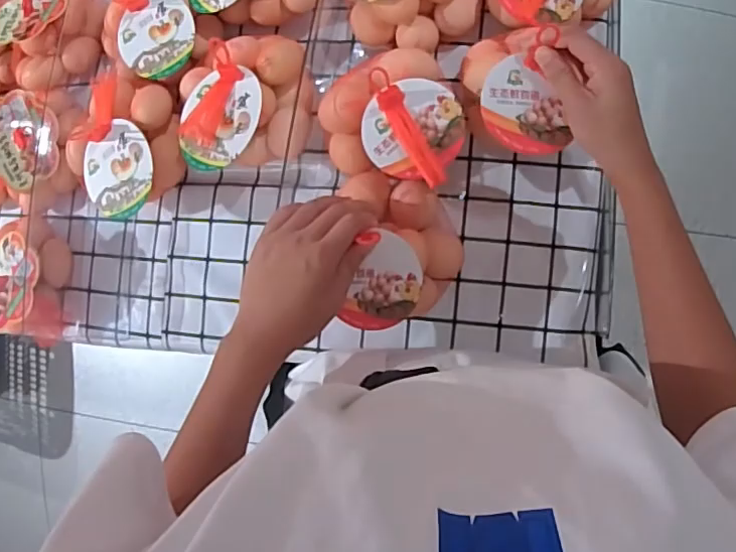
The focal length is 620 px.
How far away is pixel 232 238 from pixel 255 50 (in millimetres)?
183

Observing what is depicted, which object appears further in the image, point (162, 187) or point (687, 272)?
point (162, 187)

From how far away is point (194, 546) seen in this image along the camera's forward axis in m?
0.219

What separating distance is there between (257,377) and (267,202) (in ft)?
0.704

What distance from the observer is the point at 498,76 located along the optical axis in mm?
451

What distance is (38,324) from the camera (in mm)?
636

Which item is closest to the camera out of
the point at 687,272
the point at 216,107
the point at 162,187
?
the point at 687,272

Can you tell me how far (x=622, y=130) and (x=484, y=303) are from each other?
210mm

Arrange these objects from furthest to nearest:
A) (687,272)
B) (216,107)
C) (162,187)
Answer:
(162,187)
(216,107)
(687,272)

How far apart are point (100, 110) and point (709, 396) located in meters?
0.571

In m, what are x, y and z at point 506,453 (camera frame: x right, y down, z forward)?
(0.067, 0.087, 0.290)

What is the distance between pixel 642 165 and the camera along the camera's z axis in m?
0.408

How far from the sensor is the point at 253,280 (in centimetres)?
46.7

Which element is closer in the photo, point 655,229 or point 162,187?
point 655,229

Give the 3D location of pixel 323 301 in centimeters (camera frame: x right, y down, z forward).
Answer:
(-3.4, 1.9, 46.7)

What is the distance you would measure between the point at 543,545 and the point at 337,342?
0.365 metres

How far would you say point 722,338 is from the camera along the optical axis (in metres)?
0.384

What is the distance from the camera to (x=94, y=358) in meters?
1.587

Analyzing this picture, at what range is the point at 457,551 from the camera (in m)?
0.230

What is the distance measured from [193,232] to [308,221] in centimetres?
20.3

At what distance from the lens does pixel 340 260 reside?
0.460m

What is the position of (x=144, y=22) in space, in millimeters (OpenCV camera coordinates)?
(-229, -249, 548)
